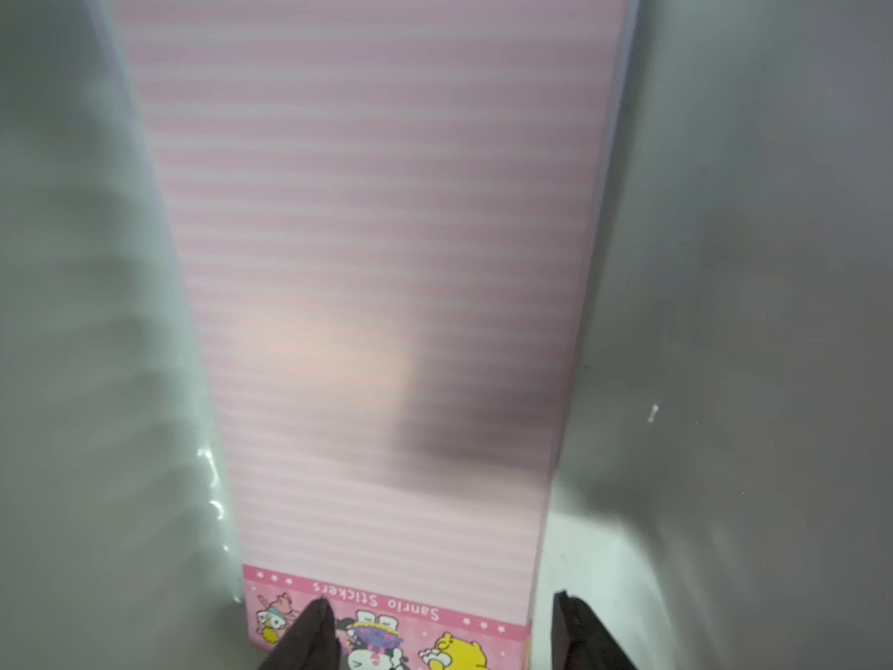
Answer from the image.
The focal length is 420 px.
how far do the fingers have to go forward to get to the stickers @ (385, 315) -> 0.033 meters
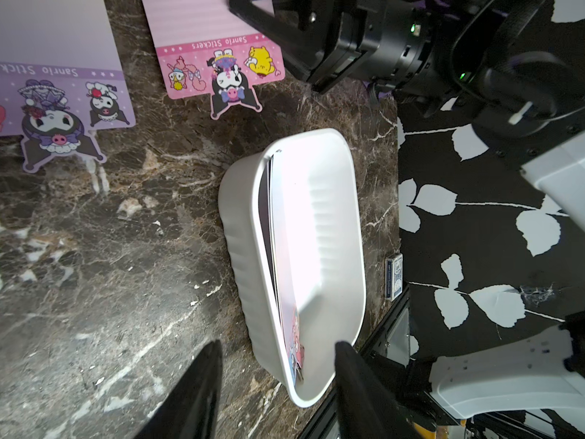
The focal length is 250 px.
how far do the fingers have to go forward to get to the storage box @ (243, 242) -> 0.108 meters
